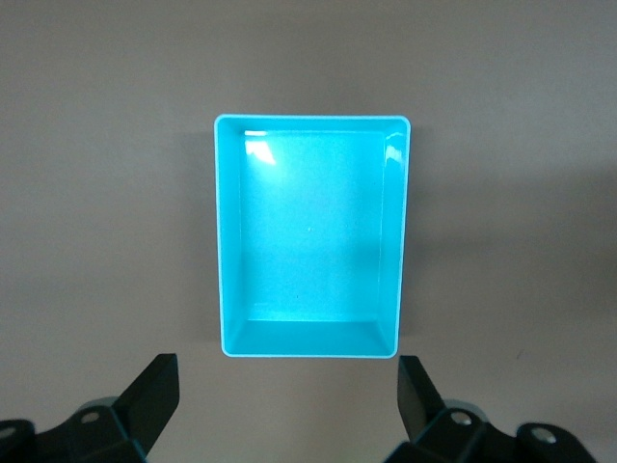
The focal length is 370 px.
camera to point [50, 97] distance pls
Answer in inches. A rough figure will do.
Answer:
21in
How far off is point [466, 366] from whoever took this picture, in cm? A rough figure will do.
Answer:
63cm
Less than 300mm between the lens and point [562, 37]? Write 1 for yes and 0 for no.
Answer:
0
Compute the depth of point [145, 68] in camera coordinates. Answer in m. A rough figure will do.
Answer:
0.54m
